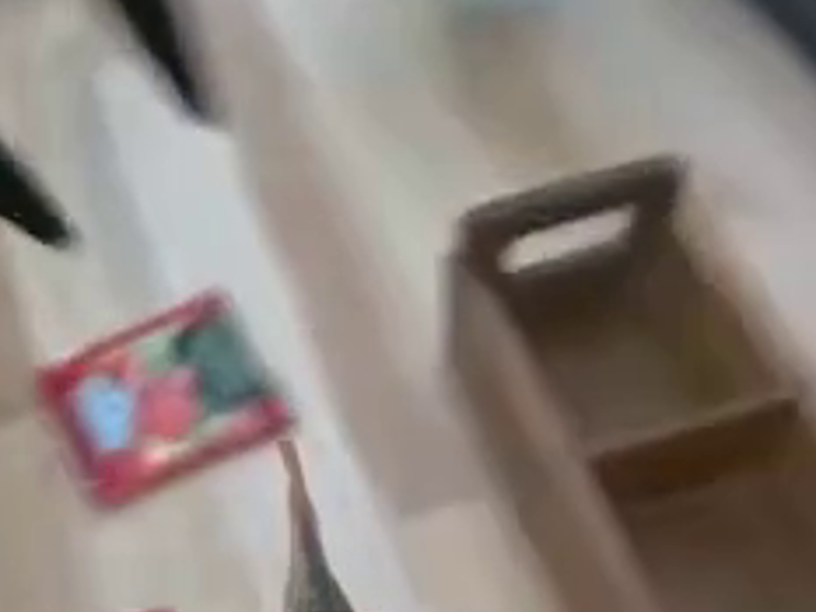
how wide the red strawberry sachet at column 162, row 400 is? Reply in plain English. Measured across, the red strawberry sachet at column 162, row 400 comes to 7.0 cm.
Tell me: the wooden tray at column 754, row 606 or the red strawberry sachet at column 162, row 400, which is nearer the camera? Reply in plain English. From the camera's viewpoint, the closer of the wooden tray at column 754, row 606 and the red strawberry sachet at column 162, row 400 is the wooden tray.
